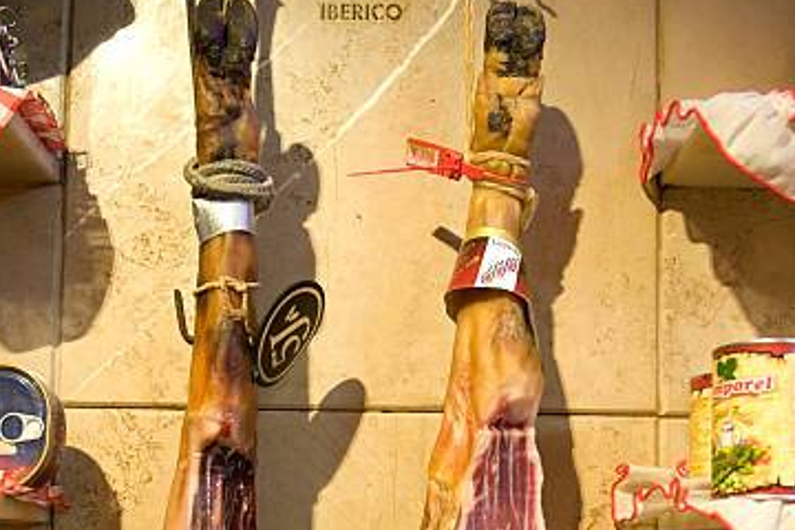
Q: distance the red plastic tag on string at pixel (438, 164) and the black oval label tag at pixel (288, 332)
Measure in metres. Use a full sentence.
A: The straight-line distance between the red plastic tag on string at pixel (438, 164) and the black oval label tag at pixel (288, 332) is 0.16 m.
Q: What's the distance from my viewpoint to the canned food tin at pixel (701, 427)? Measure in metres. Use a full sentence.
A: In this image, the depth of the canned food tin at pixel (701, 427) is roughly 1.43 m.
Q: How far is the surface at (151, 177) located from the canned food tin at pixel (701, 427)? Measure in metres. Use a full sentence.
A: The estimated distance from the canned food tin at pixel (701, 427) to the surface at (151, 177) is 0.48 m.
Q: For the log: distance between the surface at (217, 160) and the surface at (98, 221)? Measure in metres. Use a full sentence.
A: The surface at (98, 221) lies at a distance from the surface at (217, 160) of about 0.16 m.
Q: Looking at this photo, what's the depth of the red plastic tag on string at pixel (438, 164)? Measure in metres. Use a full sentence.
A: The depth of the red plastic tag on string at pixel (438, 164) is 1.44 m.
